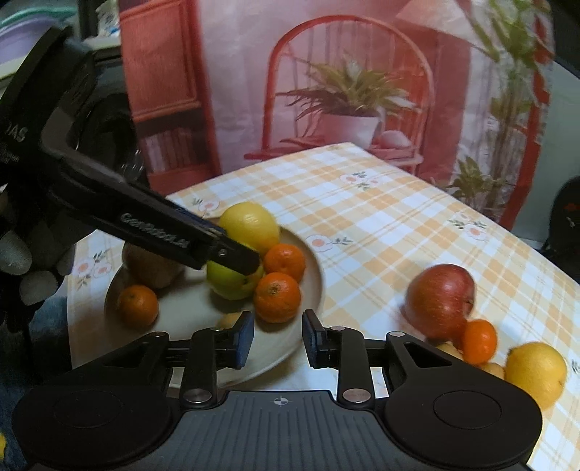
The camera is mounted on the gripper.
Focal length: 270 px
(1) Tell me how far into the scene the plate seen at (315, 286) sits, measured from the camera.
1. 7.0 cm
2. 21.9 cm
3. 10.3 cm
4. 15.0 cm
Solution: 2
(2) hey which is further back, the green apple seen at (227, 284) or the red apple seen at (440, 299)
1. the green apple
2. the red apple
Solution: 1
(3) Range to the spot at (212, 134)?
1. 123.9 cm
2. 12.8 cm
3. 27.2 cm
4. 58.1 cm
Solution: 4
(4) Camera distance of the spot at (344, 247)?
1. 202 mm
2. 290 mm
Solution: 2
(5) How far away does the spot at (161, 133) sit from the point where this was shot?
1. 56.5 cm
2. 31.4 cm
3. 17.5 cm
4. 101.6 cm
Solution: 1
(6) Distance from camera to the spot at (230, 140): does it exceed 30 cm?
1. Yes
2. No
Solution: 1
